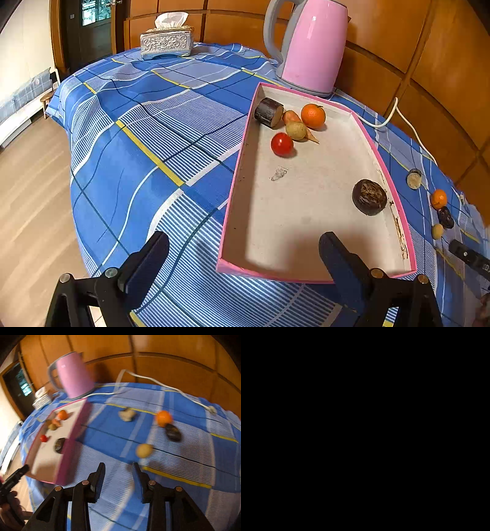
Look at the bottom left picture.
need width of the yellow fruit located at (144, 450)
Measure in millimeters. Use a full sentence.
Side to side, the width of the yellow fruit located at (144, 450) is about 31 millimeters.

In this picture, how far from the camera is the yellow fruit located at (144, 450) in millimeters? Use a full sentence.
The yellow fruit located at (144, 450) appears at a camera distance of 159 millimeters.

